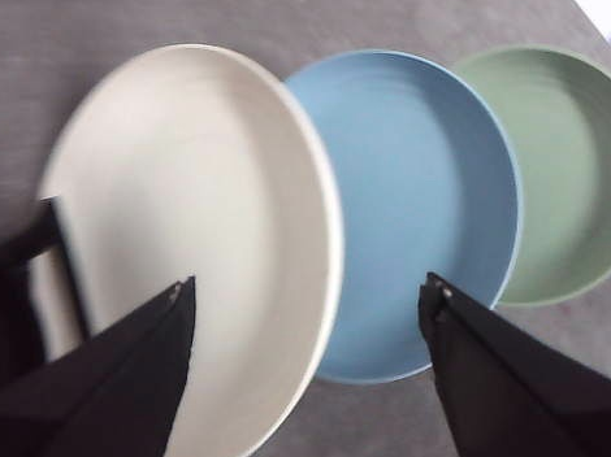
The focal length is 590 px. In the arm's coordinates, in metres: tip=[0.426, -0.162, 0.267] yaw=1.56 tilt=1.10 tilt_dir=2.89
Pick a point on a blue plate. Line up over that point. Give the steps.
Blue plate: at (423, 162)
Spot straight below the gripper: below the picture
Offset right in the picture ≈ 0.125 m
Offset up in the picture ≈ 0.171 m
Picture right, in the arm's axes = (cos(yaw), sin(yaw)) = (cos(1.56), sin(1.56)) = (0.011, 1.000)
Picture up, in the arm's axes = (-sin(yaw), cos(yaw)) = (-1.000, 0.011)
Move = offset right × picture right + offset up × picture up = 0.125 × (0.011, 1.000) + 0.171 × (-1.000, 0.011) = (-0.170, 0.127) m
Target = tip + move = (0.426, -0.162) + (-0.170, 0.127) = (0.256, -0.035) m
Length of the move = √((-0.170)² + 0.127²) = 0.212 m
Lined up to begin with (within 0.02 m)? 0.212 ≥ 0.02, so no
